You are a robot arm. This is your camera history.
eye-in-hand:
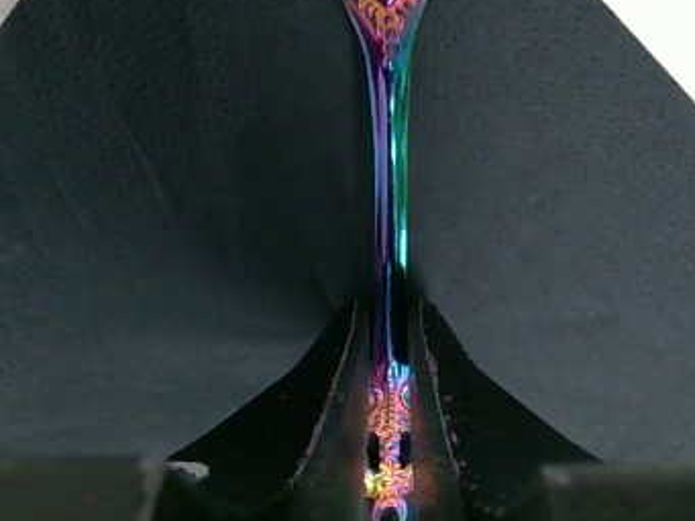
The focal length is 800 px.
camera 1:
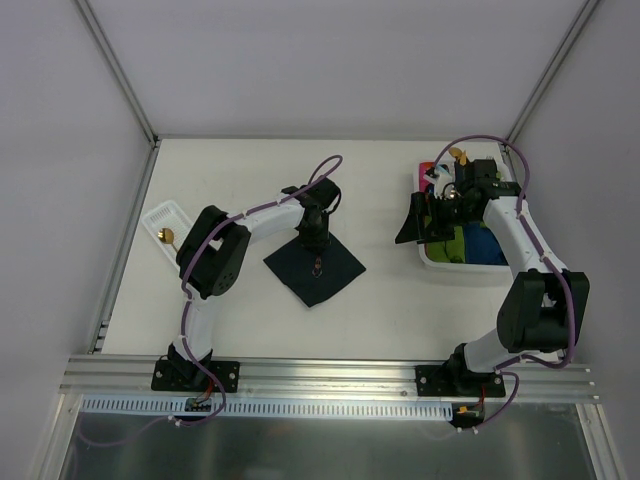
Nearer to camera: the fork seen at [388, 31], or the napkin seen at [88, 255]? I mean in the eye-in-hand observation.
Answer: the fork
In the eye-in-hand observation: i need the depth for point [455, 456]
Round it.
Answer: about 8 centimeters
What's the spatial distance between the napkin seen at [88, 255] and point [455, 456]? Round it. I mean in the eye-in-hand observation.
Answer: about 8 centimeters
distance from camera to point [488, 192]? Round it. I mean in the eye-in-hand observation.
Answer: about 14 centimeters
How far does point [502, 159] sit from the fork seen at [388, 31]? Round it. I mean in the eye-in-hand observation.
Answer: about 3 centimeters
